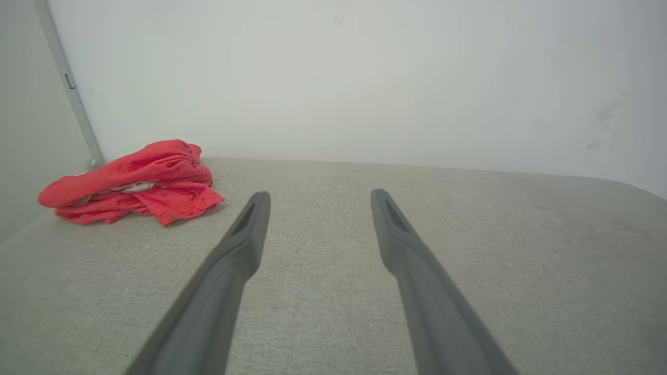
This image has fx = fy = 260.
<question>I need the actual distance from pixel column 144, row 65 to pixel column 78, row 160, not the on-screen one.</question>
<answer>~31.1 centimeters</answer>
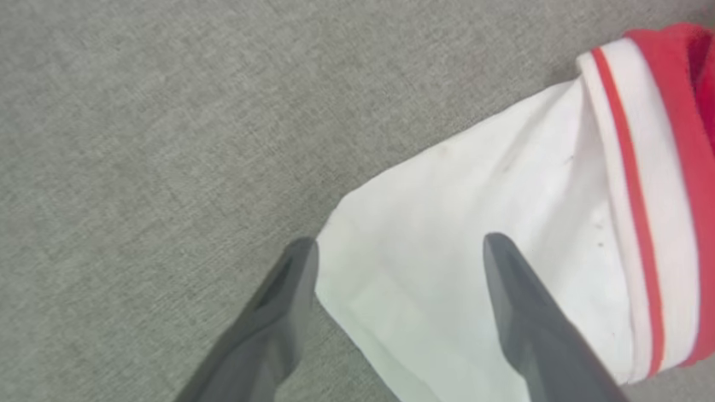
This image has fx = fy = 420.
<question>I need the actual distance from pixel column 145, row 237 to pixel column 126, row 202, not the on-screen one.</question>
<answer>~1.4 centimeters</answer>
